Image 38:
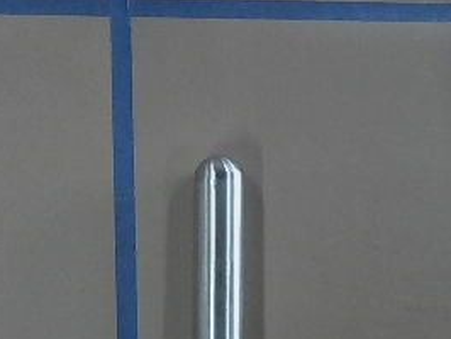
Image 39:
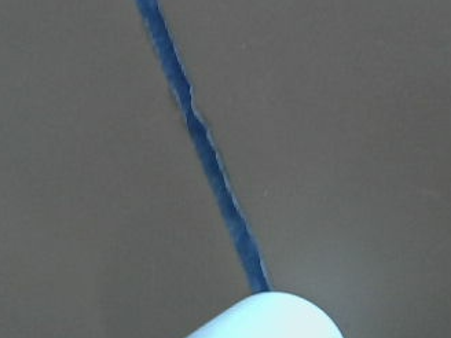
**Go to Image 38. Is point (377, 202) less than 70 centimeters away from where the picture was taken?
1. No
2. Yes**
2

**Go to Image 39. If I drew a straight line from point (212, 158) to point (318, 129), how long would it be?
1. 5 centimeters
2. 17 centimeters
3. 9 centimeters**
1

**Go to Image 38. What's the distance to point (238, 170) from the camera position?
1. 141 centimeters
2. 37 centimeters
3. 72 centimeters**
2

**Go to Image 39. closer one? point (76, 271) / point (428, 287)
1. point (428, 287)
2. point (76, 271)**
1

